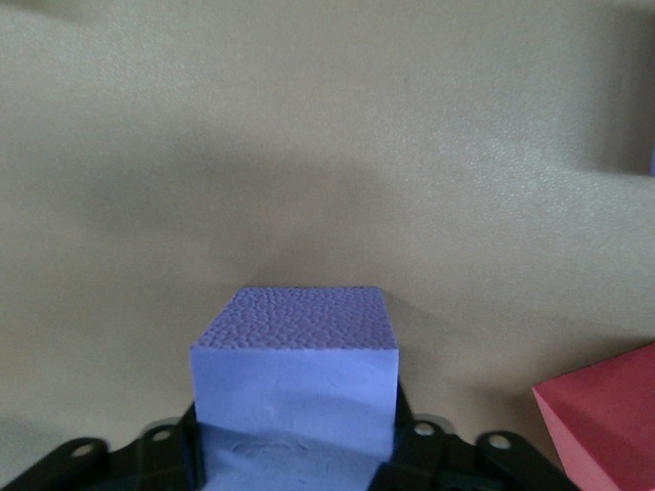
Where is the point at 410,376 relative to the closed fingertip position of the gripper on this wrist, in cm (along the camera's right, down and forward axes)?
(4.6, -0.3, 1.0)

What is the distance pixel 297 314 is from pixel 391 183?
0.064 metres

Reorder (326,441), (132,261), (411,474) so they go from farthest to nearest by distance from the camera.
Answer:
(132,261) → (326,441) → (411,474)

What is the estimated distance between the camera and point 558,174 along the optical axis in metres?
0.154

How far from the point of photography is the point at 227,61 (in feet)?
0.501

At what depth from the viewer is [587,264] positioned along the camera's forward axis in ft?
0.524

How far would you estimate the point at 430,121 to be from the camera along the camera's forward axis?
6.01 inches

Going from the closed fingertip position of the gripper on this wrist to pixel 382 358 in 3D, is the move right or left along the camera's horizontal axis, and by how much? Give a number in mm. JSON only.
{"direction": "right", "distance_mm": 26}

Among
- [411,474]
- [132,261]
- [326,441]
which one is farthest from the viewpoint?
[132,261]

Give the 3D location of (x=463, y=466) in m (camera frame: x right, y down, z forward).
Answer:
(0.035, 0.058, 0.104)

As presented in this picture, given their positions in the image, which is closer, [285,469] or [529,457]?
[529,457]

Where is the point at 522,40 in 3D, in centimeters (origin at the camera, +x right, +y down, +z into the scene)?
(7.1, -7.7, 14.5)

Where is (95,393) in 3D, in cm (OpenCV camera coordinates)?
(-11.1, 6.9, 18.5)

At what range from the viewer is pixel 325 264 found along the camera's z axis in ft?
0.545

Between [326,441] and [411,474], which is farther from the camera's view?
[326,441]

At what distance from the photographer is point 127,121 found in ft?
0.522

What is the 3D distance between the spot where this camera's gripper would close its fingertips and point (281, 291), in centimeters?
4.2

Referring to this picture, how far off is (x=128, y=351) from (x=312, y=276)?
0.304 feet

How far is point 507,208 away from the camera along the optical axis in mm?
157

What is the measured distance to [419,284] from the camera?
165mm

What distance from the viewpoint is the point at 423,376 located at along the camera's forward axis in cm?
17.3

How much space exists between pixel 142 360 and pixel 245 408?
0.290 ft

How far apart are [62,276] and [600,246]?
228mm

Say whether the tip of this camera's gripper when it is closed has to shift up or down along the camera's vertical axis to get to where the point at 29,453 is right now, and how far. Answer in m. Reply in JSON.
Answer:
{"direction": "down", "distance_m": 0.042}

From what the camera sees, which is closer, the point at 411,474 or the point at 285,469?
the point at 411,474

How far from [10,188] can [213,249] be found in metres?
0.091

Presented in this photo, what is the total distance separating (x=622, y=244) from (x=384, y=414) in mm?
121
